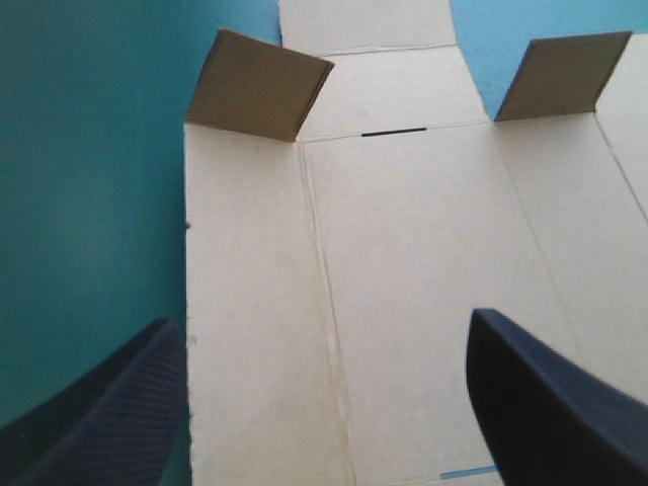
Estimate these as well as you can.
Distance of the teal-green cover near <80, 201> from the lens, in m?

0.406 m

What's the 3D distance the teal-green cover near <80, 201> to the point at <481, 357>, in m?

0.376 m

Please tell me whether the point at <481, 357> or the point at <455, 95> is farther from the camera.

the point at <455, 95>

What is the true 3D distance from the point at <52, 75> to the point at <455, 95>, in m?

0.375 m

Measure the straight-line distance from the point at <67, 376> to the point at <424, 136>. Give it in m.

0.335 m

Which one is more distant from the lens: the point at <67, 376> or the point at <20, 42>?

the point at <20, 42>

distance camera the point at <52, 75>
Give it in m.

0.470 m

Can you tell how far the point at <490, 136> is from the camera, in m?

0.446 m

